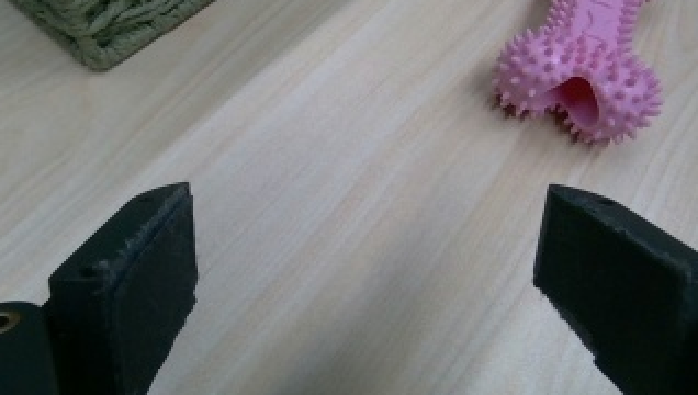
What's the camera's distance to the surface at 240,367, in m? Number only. 0.140
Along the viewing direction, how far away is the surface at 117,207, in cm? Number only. 15.6
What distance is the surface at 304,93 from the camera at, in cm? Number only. 18.8
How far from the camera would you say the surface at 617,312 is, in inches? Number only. 3.1
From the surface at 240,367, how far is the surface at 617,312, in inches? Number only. 4.0
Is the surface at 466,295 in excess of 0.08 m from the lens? yes
